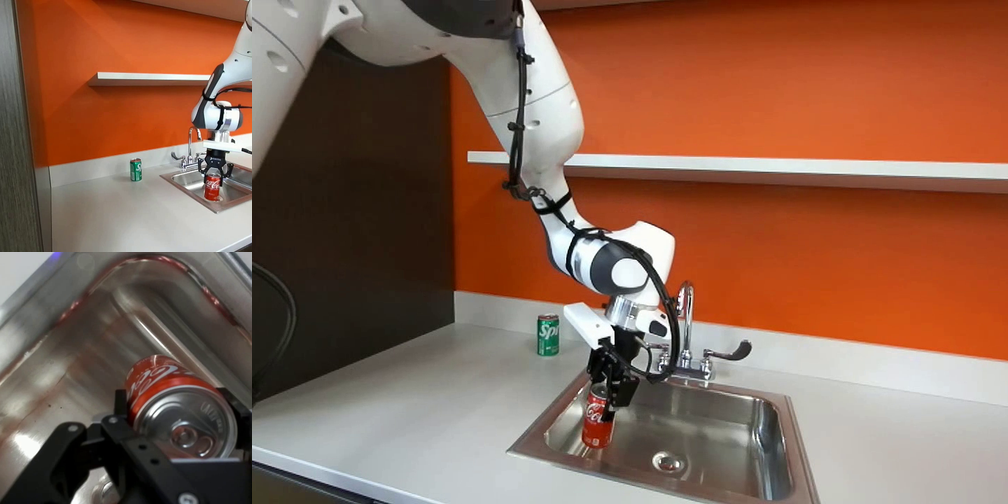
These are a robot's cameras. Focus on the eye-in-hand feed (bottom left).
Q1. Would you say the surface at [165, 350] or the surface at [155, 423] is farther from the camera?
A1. The surface at [165, 350]

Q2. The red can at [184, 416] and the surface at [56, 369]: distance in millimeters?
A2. 185mm

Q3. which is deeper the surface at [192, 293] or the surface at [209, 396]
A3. The surface at [192, 293]

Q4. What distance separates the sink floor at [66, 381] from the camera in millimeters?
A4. 291mm

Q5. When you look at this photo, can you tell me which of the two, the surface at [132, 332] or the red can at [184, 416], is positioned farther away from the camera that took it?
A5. The surface at [132, 332]

